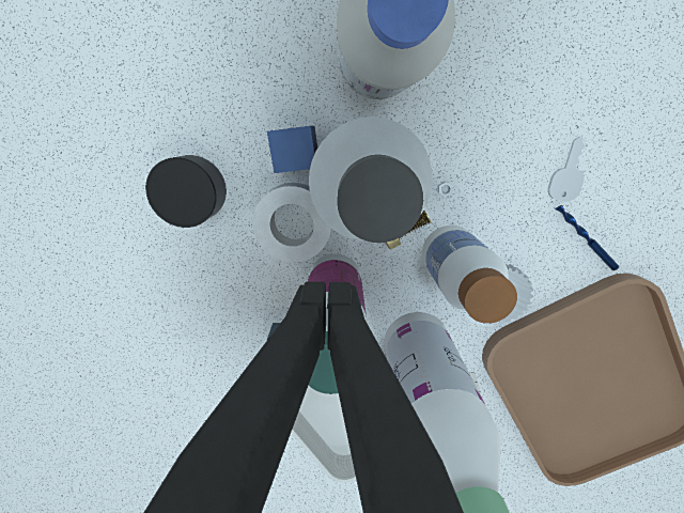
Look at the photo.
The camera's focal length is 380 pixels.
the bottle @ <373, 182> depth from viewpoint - 12.8 cm
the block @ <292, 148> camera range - 23.6 cm
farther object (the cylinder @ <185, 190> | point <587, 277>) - Point <587, 277>
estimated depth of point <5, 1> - 24.5 cm
